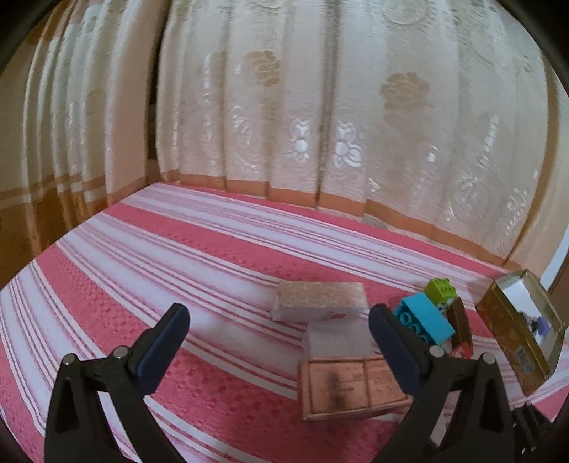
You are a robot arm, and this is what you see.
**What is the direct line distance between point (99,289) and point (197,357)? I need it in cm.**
Close to 14.8 centimeters.

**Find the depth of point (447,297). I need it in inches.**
The depth is 7.3 inches.

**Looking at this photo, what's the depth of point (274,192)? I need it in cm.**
Estimated at 41.2 centimeters.

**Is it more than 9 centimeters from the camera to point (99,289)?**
yes

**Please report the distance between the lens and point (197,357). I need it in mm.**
Roughly 150 millimeters.

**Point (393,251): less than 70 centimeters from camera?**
yes

